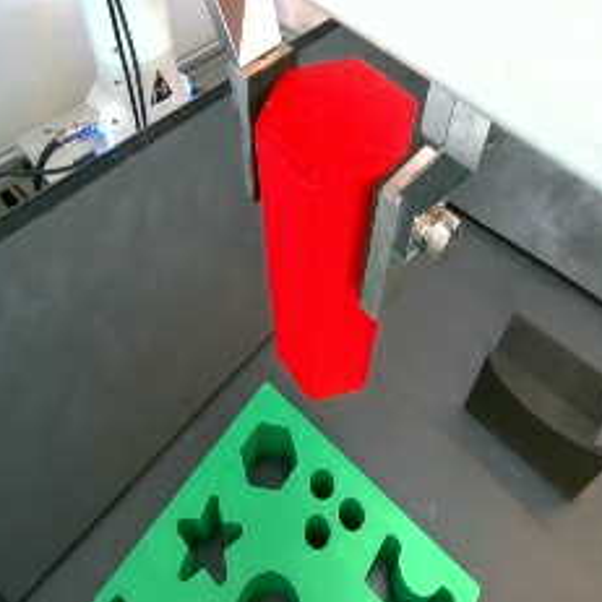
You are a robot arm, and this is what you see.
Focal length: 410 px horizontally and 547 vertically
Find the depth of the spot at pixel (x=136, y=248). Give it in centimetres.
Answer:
Somewhere near 41.1 cm.
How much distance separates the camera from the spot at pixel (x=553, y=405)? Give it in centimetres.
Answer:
It's roughly 45.1 cm from the lens.
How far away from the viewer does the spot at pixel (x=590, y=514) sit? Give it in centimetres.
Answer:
Close to 39.6 cm.
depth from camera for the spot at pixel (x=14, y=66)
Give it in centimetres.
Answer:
Somewhere near 74.2 cm.
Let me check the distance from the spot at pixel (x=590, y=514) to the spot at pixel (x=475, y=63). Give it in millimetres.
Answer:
Somewhere around 453 mm.
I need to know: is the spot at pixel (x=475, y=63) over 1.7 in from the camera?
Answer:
Yes.
